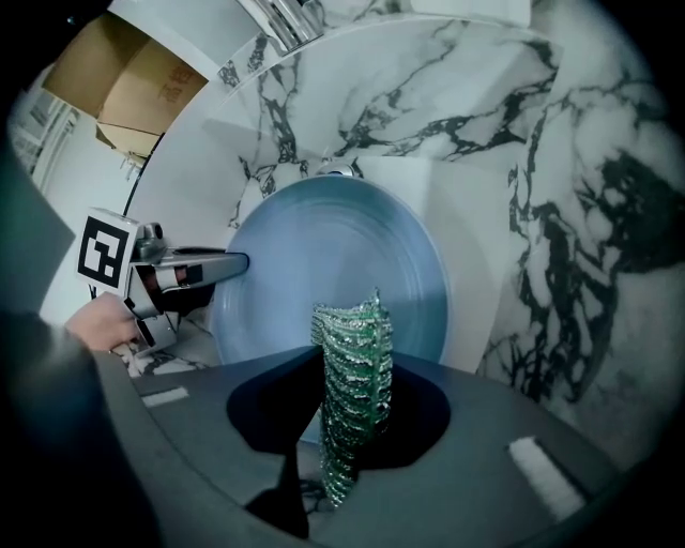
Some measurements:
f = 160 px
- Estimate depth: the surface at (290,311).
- Approx. 163 millimetres.
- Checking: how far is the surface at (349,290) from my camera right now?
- Approx. 144 millimetres.
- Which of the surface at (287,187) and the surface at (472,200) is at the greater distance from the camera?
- The surface at (287,187).
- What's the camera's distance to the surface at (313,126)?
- Approx. 145 millimetres.
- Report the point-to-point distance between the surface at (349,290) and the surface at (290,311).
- Approx. 69 millimetres.
